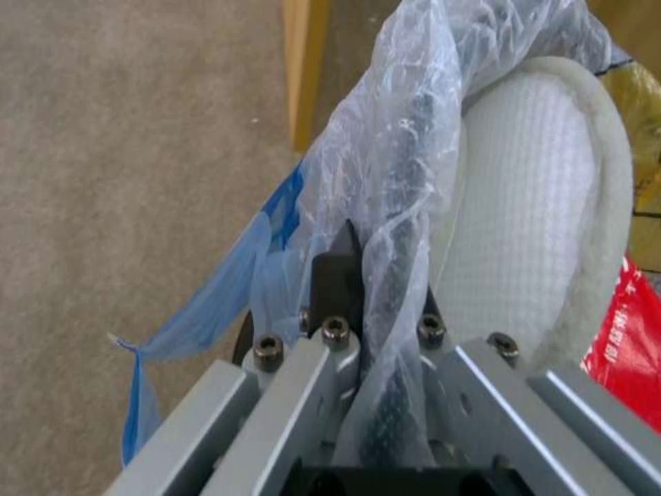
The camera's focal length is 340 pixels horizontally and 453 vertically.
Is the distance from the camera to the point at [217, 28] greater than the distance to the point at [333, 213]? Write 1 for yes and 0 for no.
1

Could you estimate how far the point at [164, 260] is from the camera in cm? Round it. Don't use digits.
Forty-one centimetres

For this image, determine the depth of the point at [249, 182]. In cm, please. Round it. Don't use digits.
Forty-eight centimetres

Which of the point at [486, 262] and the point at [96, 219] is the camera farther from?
The point at [96, 219]

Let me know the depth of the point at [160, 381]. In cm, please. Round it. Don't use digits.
Thirty-six centimetres

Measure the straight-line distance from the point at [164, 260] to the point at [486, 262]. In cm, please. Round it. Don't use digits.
Thirty-eight centimetres

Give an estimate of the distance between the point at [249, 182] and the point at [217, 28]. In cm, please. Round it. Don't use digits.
Twenty-eight centimetres

